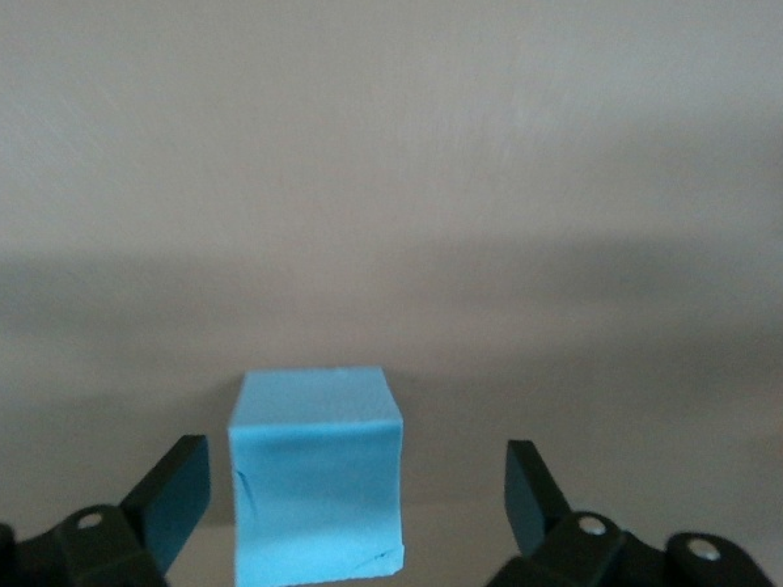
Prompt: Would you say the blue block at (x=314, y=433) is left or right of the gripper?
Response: My answer: left.

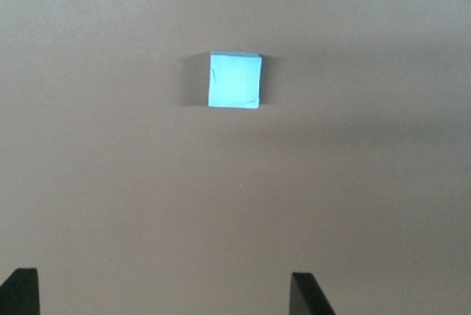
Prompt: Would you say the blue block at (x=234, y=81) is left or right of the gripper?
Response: My answer: right.

